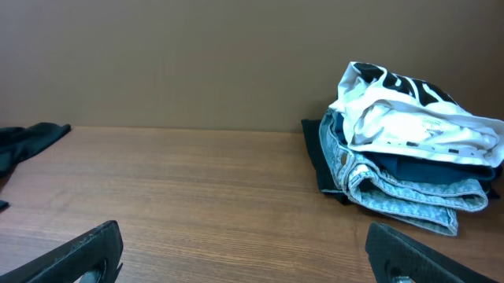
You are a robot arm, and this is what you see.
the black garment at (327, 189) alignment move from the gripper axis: 120 mm to the right and 162 mm down
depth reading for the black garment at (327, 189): 397 mm
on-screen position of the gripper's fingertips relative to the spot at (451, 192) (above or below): below
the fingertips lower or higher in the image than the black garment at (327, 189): lower
